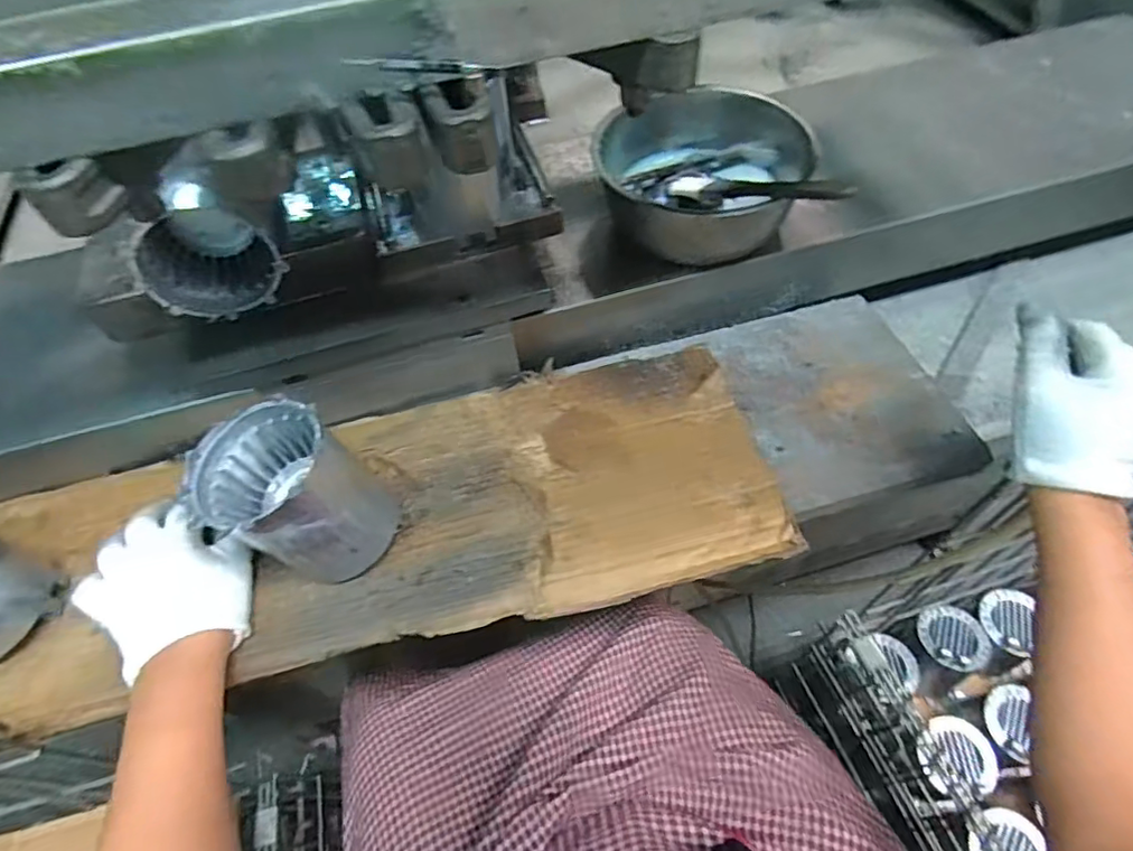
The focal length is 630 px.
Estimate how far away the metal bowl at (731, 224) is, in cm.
58.0
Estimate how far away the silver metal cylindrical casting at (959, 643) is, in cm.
82.4
